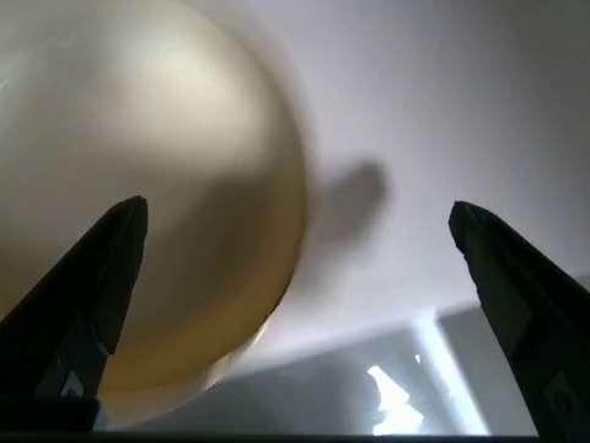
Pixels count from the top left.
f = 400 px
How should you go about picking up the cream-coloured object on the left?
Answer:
Move in slowly and grip it gently by its edge, keeping it level in case it holds something.
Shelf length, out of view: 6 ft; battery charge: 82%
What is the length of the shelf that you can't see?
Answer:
The shelf is listed as 6 ft long.
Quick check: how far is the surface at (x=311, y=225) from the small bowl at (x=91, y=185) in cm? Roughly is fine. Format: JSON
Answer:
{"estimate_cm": 9}
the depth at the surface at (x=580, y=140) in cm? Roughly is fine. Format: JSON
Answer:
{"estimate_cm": 19}
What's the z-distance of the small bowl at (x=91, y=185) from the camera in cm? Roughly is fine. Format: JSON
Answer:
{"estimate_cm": 16}
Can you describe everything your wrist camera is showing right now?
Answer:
The view is blurry, with a large cream or tan rounded object, which looks like a bowl or dish, on the left and a pale surface beside it. Two dark gripper fingers reach in from the left and right edges. Below the edge of the pale surface is a grey area with bright, glaring patches of light.
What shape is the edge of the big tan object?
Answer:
Its edge is smoothly curved, like part of a circle.
